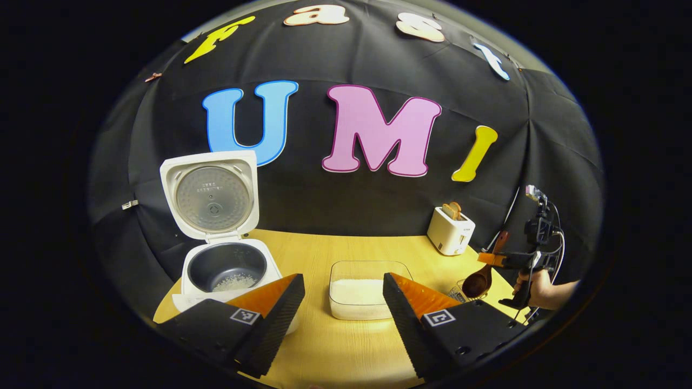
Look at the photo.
<question>In this image, which is closer: the small white toaster seen at x=450, y=233 or the white rice cooker seen at x=216, y=254?
A) the small white toaster B) the white rice cooker</question>
<answer>B</answer>
<question>Checking: how far is point x=216, y=200 from my camera right now?
A) 0.16 metres B) 0.68 metres C) 0.33 metres</question>
<answer>C</answer>
<question>Identify whichever of point x=248, y=92 and point x=470, y=121 lies farther from the camera.
A) point x=470, y=121 B) point x=248, y=92</question>
<answer>A</answer>
<question>Work out whether point x=266, y=314 or point x=349, y=133 is the more distant one.
A) point x=266, y=314 B) point x=349, y=133</question>
<answer>B</answer>
<question>Which is more close to camera, point x=442, y=299 or point x=396, y=82?
A) point x=442, y=299 B) point x=396, y=82</question>
<answer>A</answer>
<question>How far from the small white toaster seen at x=450, y=233 is the white rice cooker seen at x=216, y=254?
A) 0.36 metres B) 0.78 metres</question>
<answer>B</answer>
